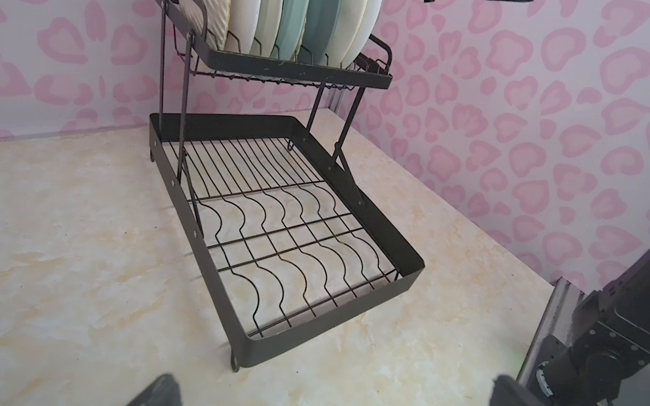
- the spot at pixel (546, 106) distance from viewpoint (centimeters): 65.5
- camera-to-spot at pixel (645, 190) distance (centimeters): 57.9
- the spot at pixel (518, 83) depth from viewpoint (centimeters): 67.9
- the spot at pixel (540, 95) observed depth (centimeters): 65.7
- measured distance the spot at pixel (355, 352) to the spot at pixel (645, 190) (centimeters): 60.6
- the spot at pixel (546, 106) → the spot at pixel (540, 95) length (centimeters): 2.5
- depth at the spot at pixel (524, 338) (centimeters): 51.9
